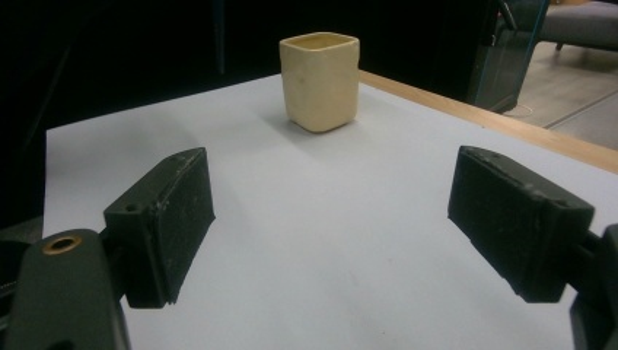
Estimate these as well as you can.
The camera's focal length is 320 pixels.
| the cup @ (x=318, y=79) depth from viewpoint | 37.9 centimetres |
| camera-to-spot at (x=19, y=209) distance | 108.1 centimetres |
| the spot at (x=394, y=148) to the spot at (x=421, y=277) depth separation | 16.0 centimetres |
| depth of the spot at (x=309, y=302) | 21.9 centimetres |
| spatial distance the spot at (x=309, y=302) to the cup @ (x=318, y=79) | 25.8 centimetres |
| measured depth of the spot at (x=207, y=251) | 26.5 centimetres |
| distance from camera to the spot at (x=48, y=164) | 41.0 centimetres |
